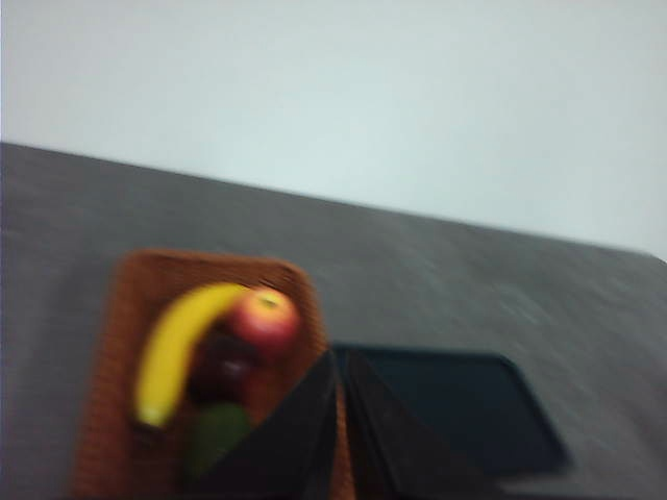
**How far ahead along the tool axis is the avocado at pixel (215, 438) from the TCP?**
Roughly 17.3 centimeters.

**How far ahead along the tool axis is the yellow banana at pixel (177, 344) from the TCP?**
Roughly 26.1 centimeters.

**How much left-right adjustment before the fingers are lined up with the yellow banana at pixel (177, 344)?**
14.7 centimeters left.

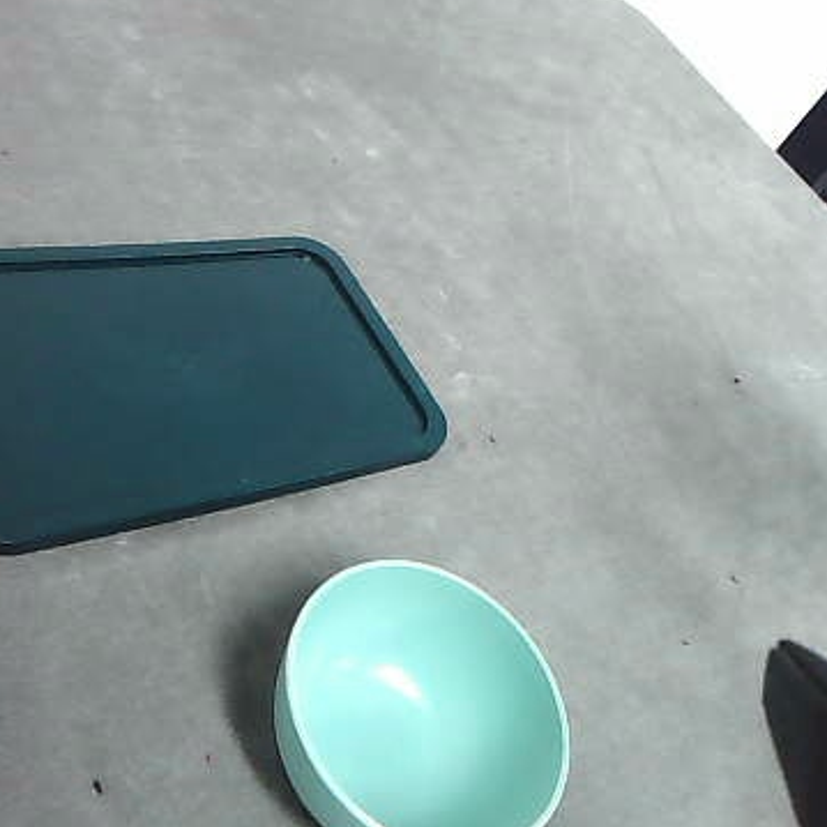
**How far ahead along the tool axis is the teal bowl at pixel (425, 712) from the TCP?**
Roughly 26.9 centimeters.

**How much left-right adjustment before the fingers are lined up with the teal bowl at pixel (425, 712)?**
1.6 centimeters right.

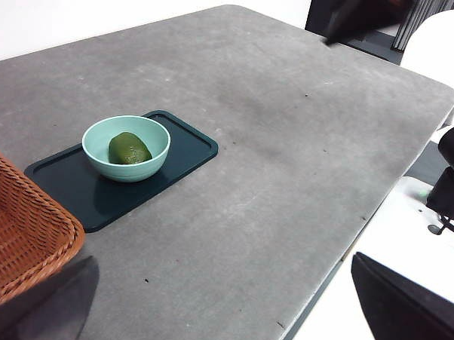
**How far ahead along the tool axis is the wicker basket at pixel (17, 234) from the TCP?**
Roughly 26.0 centimeters.

**How much left-right adjustment before the fingers are lined up with the wicker basket at pixel (17, 234)?**
25.2 centimeters left.

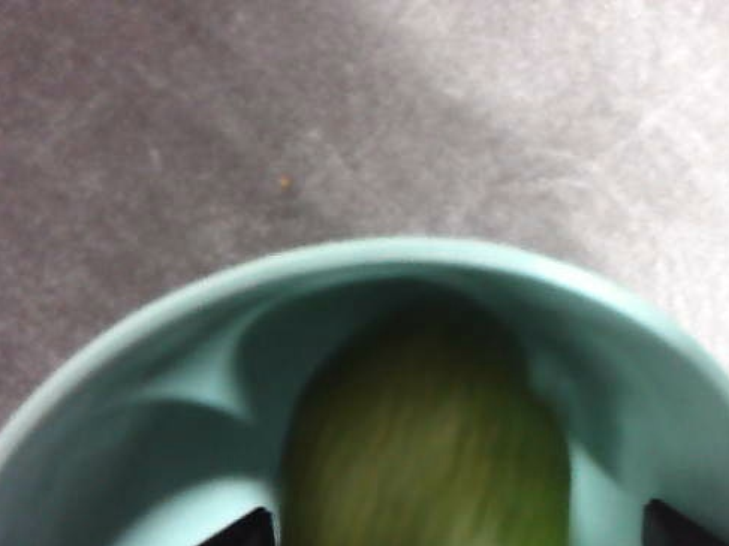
**How far ahead along the tool axis is the bowl at pixel (644, 361) from the TCP?**
Roughly 1.2 centimeters.

**How much left-right adjustment before the fingers are lined up with the bowl at pixel (644, 361)?**
3.3 centimeters right.

